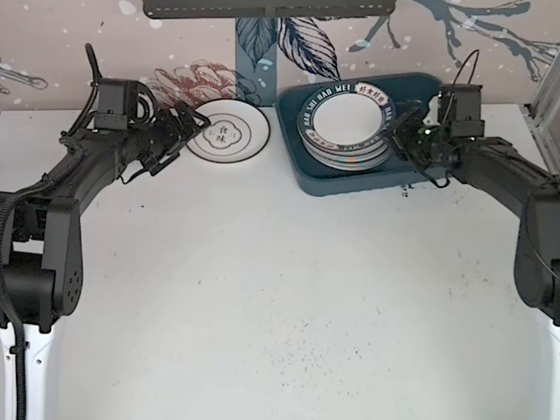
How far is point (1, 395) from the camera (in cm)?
62.7
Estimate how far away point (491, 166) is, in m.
0.751
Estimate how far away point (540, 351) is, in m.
0.641
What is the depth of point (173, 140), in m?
0.944
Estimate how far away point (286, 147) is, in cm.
109.8
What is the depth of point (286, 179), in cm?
110.3
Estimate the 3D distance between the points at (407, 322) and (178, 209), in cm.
43.9
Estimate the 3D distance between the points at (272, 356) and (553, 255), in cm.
44.3
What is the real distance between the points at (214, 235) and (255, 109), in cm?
30.8
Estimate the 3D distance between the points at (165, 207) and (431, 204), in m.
0.491
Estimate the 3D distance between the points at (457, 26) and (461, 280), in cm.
48.2
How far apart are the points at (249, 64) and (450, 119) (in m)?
0.453
